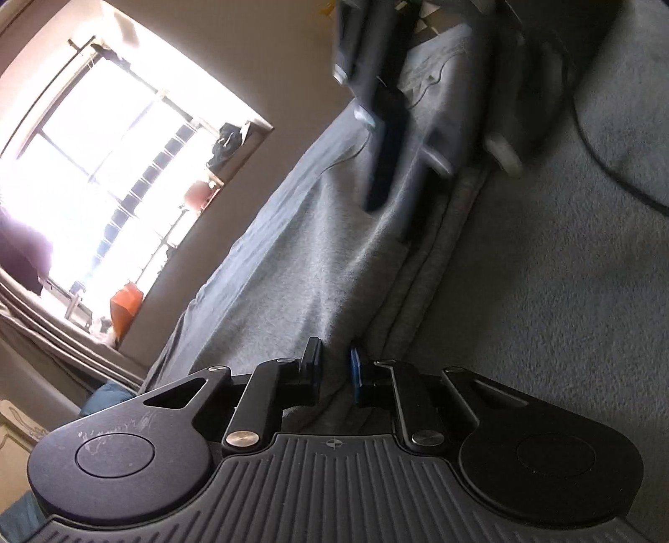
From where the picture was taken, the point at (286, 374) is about 10.1 cm away.
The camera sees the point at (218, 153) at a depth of 157.7 cm.
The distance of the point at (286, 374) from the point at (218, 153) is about 176.0 cm.
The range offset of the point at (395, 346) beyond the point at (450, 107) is 6.5 cm.
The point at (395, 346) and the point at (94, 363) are 148.7 cm apart.
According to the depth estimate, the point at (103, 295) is 175.6 cm from the camera.
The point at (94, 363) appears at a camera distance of 106.4 cm.
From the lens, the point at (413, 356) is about 14.9 cm away.
